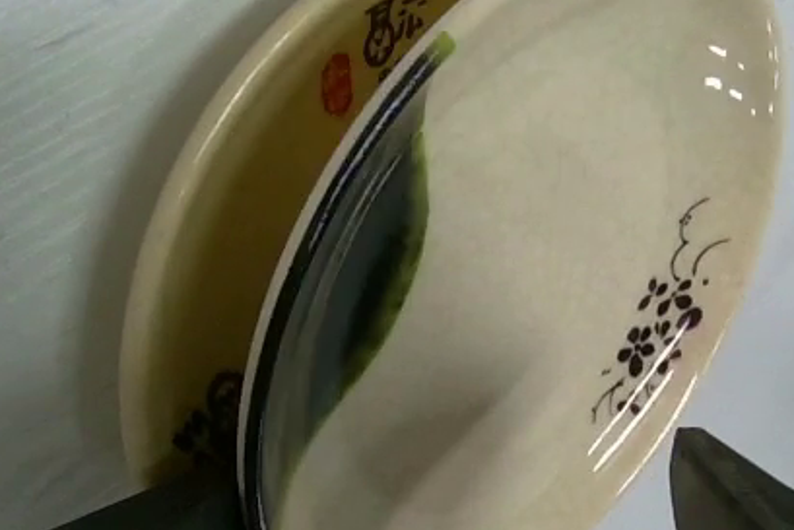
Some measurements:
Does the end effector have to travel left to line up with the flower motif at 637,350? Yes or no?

No

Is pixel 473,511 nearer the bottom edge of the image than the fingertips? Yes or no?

Yes.

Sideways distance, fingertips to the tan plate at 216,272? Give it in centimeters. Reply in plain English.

For the fingers to line up with the tan plate at 216,272, the hand should shift 3.9 cm to the left.

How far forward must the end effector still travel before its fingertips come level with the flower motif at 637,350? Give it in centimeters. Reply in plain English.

The gripper's remaining advance to be level with the flower motif at 637,350 is 5.0 cm.

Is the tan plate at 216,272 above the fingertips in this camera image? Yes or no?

Yes.

